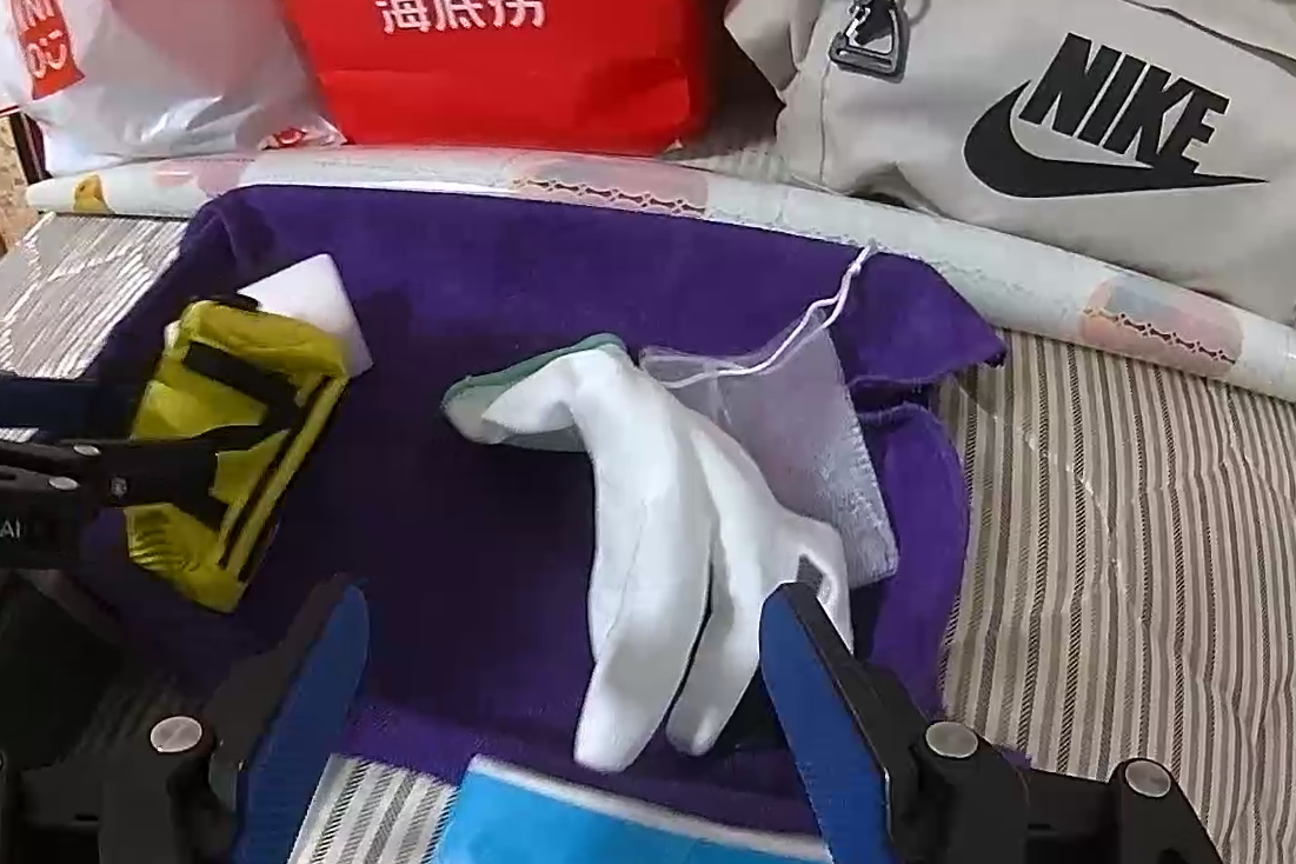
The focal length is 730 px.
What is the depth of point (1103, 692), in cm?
17.2
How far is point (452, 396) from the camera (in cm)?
25.8
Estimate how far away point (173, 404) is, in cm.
23.8
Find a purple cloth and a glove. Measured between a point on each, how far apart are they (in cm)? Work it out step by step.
Purple cloth: pixel (467, 547), depth ~ 23.4 cm
Glove: pixel (697, 542), depth ~ 16.8 cm
Gap in the image plane ~ 6.5 cm
Depth gap = 23.4 - 16.8 = 6.6 cm
Total distance = sqrt(gap in the image plane**2 + depth gap**2) = sqrt(6.5**2 + 6.6**2) = 9.3 cm
